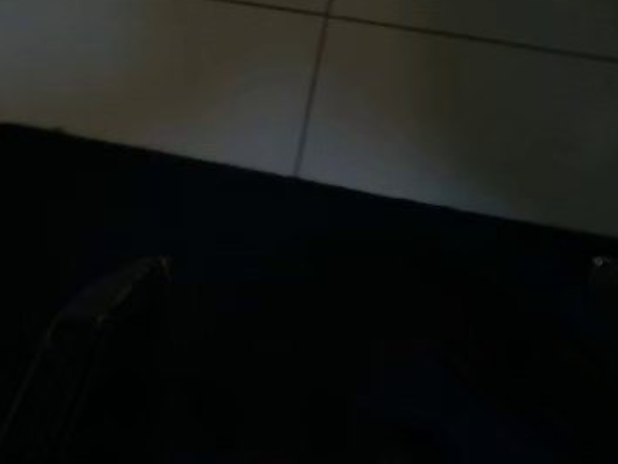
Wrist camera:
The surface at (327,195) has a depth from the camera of 65 cm.
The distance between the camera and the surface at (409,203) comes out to 65 cm.
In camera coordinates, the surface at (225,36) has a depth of 69 cm.
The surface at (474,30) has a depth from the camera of 67 cm.
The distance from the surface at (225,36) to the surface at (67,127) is 17 cm.
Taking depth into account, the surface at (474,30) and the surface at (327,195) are 22 cm apart.
